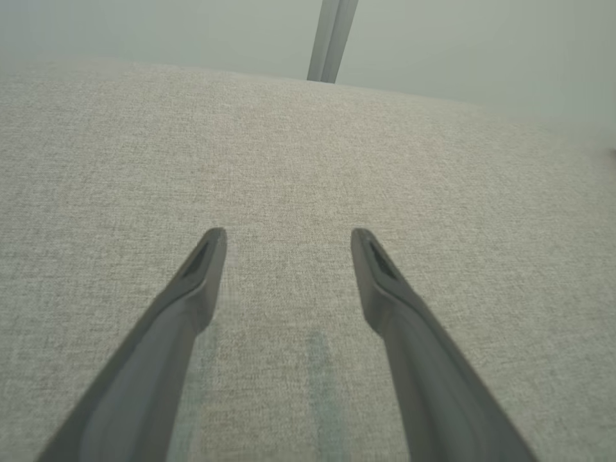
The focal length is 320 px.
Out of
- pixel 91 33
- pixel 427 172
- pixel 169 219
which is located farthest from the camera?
pixel 91 33

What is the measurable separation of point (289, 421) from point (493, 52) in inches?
31.07

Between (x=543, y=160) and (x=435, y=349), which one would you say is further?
(x=543, y=160)

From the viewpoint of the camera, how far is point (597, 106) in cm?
78.5

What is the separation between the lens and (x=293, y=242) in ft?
0.537

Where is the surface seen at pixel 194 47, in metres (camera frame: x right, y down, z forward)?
(-0.198, -0.325, 0.523)

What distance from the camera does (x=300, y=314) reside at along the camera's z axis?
0.140 m

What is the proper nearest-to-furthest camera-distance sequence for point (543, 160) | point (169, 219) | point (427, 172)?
point (169, 219), point (427, 172), point (543, 160)

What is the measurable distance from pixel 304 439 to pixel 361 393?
2.8 centimetres

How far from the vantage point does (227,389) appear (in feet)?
0.377

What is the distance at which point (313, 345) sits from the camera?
133 mm

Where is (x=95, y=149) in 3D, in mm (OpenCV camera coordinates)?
(-129, -49, 176)

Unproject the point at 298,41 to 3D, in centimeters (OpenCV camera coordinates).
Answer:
(-1.6, -34.8, 56.1)

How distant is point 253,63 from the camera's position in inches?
22.43

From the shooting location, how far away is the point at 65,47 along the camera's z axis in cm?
47.0

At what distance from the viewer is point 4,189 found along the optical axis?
0.144 metres

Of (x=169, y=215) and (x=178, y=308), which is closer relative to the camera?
(x=178, y=308)

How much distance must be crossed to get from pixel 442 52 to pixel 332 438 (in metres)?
0.724

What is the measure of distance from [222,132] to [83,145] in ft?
0.289

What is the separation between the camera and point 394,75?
0.650 meters

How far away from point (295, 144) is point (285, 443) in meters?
0.179

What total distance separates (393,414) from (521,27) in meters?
0.782

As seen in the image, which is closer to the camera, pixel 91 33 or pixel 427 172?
pixel 427 172
